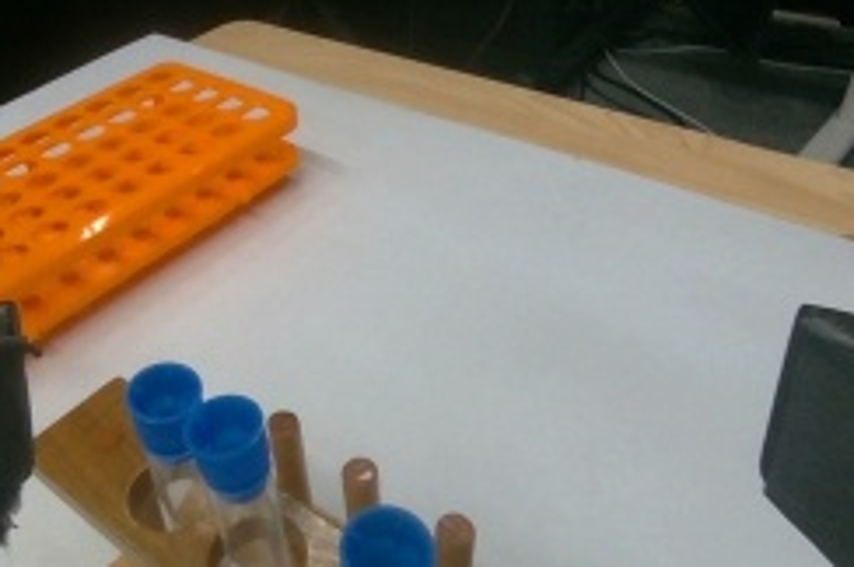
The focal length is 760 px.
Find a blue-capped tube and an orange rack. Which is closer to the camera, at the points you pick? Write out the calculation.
Blue-capped tube: pixel (222, 432), depth ≈ 15.7 cm
Orange rack: pixel (78, 201), depth ≈ 37.5 cm
Comparison: 15.7 < 37.5
Closer to the camera: blue-capped tube
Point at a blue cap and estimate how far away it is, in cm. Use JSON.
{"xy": [386, 551], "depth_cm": 13.3}
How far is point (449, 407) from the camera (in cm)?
31.0
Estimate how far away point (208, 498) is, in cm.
16.3
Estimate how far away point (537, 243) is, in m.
0.385
